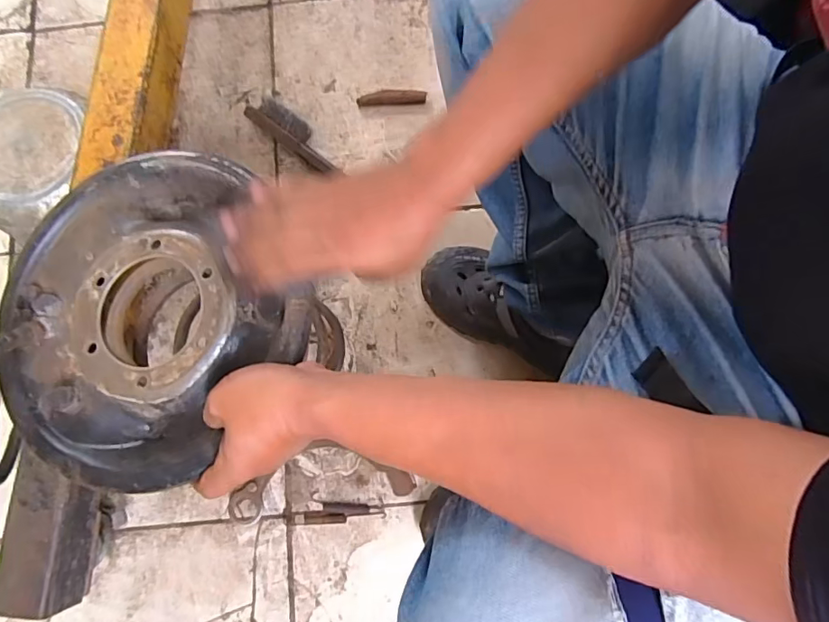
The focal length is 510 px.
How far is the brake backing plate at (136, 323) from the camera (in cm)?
40.1
